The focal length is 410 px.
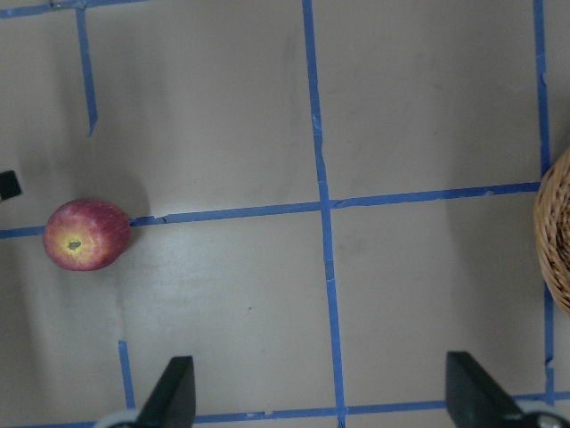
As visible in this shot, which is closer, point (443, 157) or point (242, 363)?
point (443, 157)

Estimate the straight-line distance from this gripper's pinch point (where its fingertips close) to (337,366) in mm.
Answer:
338

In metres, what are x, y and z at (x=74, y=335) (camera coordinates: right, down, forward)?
(-0.248, 0.142, 0.483)

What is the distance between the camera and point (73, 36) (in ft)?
1.459

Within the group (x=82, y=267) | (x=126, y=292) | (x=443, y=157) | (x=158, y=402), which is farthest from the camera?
(x=126, y=292)

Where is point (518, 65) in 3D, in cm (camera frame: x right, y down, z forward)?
(24.2, -15.5, 43.1)

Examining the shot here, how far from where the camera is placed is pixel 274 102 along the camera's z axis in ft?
1.458

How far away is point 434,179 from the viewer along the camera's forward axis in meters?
0.447

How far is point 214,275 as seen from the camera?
1.537 feet

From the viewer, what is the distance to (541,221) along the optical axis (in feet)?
1.250

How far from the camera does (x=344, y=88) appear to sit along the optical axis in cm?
44.0

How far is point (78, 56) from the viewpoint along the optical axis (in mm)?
447

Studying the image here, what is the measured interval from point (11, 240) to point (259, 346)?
31.0 cm

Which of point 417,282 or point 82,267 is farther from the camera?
point 417,282

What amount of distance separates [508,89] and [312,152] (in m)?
0.215

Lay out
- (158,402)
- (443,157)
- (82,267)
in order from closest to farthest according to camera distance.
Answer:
(158,402) < (82,267) < (443,157)

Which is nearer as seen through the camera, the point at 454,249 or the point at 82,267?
the point at 82,267

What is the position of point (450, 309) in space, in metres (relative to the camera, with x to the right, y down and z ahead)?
(0.182, 0.107, 0.462)

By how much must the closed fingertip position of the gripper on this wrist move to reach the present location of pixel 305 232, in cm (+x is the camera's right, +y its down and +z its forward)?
(0.9, -3.7, 29.9)

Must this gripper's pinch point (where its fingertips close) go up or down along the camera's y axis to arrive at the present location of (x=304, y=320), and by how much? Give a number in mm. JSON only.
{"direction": "down", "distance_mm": 63}

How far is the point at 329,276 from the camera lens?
0.463m

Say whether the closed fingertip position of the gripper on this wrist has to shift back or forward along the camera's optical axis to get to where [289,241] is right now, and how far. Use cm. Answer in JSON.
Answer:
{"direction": "forward", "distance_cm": 30.0}

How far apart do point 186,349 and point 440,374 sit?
11.50 inches

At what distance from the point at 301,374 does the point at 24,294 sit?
1.099ft

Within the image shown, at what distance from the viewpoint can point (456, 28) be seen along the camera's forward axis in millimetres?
429

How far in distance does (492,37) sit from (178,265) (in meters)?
0.415

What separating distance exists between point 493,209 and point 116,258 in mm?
409
